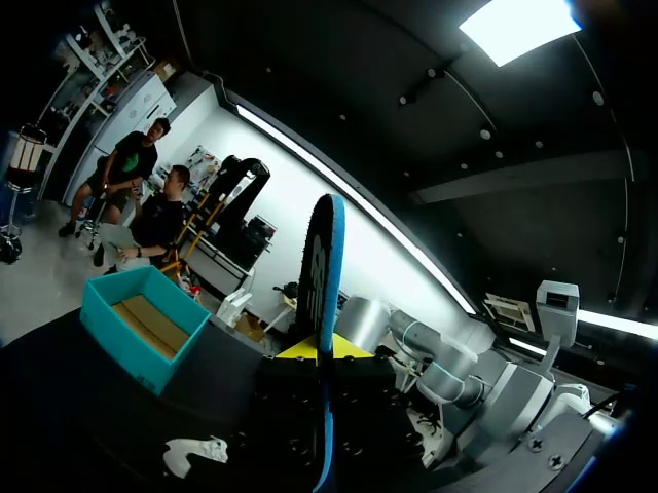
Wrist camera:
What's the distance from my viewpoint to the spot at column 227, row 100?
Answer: 9.0 feet
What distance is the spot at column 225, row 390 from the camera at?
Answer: 1.8 feet
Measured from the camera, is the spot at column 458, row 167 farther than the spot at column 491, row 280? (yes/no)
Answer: no
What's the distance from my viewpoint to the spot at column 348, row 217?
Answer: 11.1 feet
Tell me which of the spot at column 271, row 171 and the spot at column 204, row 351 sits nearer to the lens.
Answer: the spot at column 204, row 351
